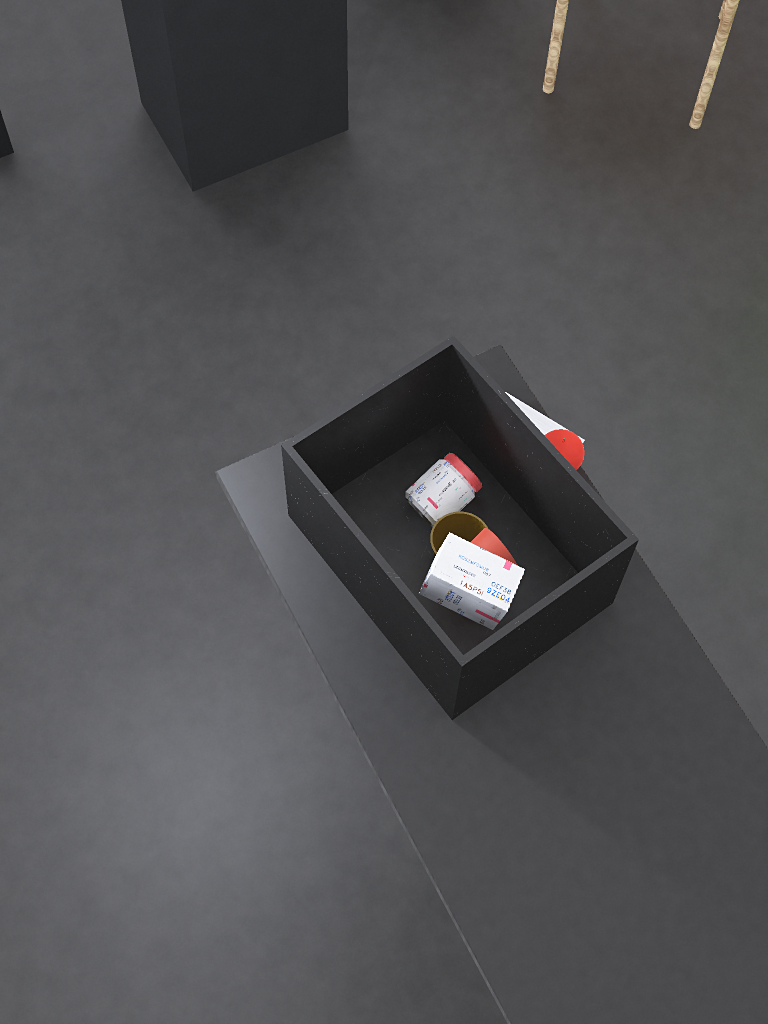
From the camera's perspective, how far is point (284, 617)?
9.821 feet

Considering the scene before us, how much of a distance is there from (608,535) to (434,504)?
27.0 cm

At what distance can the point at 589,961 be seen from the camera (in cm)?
187.9

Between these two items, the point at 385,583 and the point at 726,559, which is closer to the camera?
the point at 385,583

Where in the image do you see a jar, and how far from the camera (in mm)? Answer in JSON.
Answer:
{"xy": [443, 489], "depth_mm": 2085}

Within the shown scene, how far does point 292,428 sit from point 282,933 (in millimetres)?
1096

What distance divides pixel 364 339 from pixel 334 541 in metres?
1.361

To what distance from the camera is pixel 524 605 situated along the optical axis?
82.51 inches

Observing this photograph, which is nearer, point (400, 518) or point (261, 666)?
point (400, 518)

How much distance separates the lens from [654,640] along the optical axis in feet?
6.822

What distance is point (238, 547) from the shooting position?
10.050 feet

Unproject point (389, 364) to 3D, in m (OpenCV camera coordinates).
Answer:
(0.013, -0.337, 3.271)

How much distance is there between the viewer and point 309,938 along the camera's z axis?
270.6 centimetres

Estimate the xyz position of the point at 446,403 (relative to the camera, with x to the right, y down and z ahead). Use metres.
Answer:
(0.095, -0.165, 2.183)

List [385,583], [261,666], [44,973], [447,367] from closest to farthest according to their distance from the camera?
[385,583]
[447,367]
[44,973]
[261,666]

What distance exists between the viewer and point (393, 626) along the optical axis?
2001 millimetres

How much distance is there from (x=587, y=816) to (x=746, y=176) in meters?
2.088

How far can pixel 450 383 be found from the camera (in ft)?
6.971
